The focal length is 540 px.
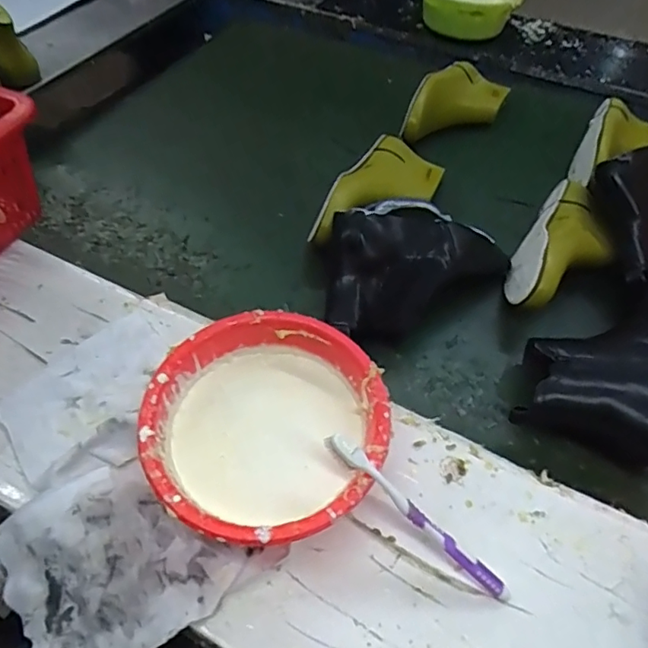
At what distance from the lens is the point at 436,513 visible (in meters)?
0.459

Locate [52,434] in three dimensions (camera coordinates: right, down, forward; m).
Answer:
(-0.245, 0.100, 0.485)

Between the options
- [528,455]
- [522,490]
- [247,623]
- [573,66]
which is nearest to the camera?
[247,623]

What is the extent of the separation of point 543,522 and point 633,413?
126 millimetres

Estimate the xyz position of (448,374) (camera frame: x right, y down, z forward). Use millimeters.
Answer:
(132, 54, 575)

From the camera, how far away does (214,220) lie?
29.48 inches

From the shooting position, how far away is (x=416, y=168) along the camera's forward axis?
731 millimetres

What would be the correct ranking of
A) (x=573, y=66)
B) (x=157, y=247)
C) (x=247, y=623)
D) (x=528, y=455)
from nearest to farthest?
(x=247, y=623)
(x=528, y=455)
(x=157, y=247)
(x=573, y=66)

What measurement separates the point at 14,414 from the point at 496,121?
80.2cm

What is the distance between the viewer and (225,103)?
1.041m

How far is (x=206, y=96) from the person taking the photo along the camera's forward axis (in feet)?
3.369

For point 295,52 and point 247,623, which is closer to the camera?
point 247,623

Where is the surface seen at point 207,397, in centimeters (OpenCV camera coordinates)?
(-10.2, 6.4, 46.9)

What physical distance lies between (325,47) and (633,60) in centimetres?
60.6

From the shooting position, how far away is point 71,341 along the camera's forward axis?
1.787 feet

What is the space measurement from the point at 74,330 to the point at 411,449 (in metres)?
0.357

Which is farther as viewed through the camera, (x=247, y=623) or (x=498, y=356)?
(x=498, y=356)

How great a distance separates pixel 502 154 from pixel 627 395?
47.8 centimetres

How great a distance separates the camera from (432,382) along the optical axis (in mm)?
568

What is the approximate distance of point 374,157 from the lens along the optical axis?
72.7cm

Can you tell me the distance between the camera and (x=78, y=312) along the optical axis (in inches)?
22.28

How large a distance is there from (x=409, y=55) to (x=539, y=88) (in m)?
0.253
